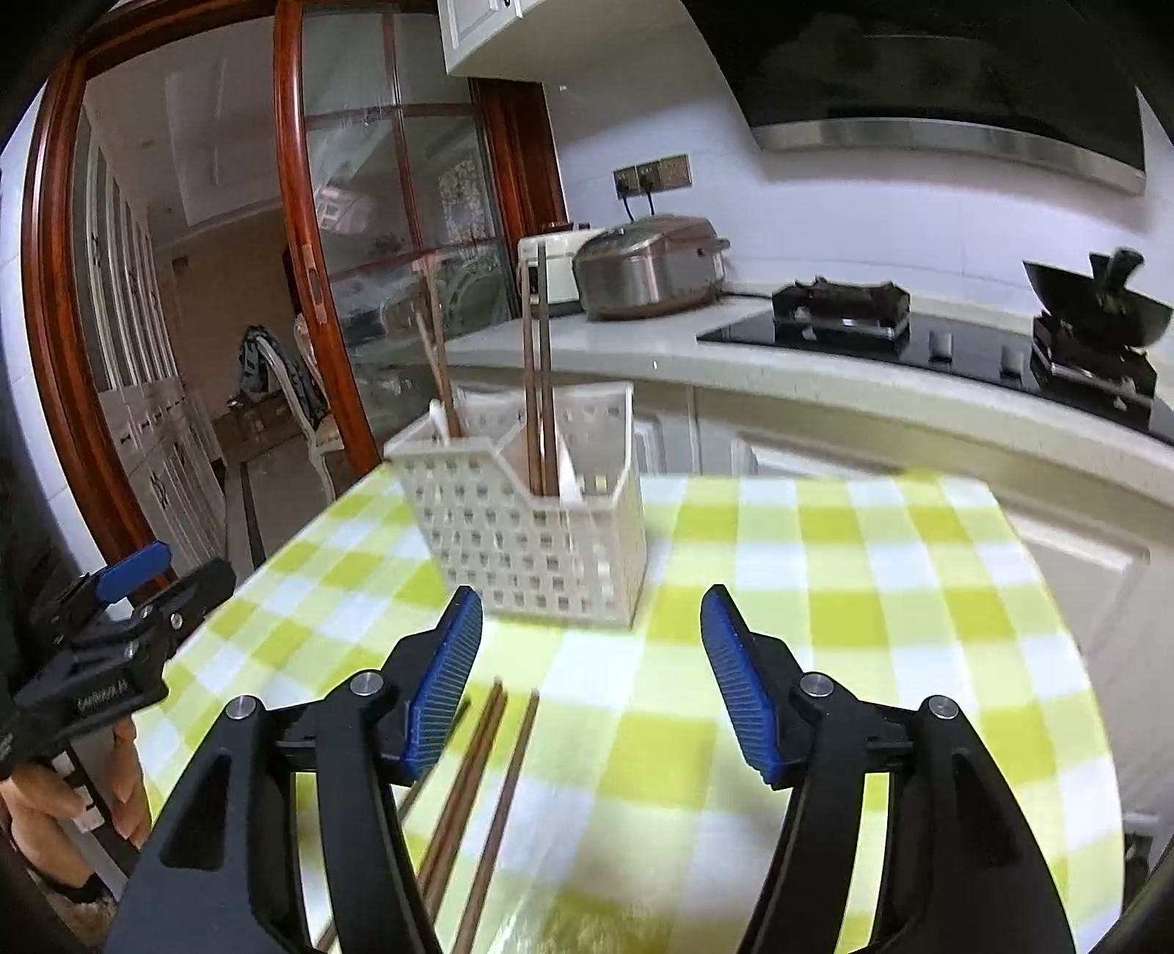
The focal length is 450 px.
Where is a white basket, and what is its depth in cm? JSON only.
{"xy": [532, 555], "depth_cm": 28.6}
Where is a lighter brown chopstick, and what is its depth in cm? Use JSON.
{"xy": [446, 842], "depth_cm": 17.5}
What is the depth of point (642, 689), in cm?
25.8
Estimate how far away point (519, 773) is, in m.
0.21
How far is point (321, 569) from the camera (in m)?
0.43
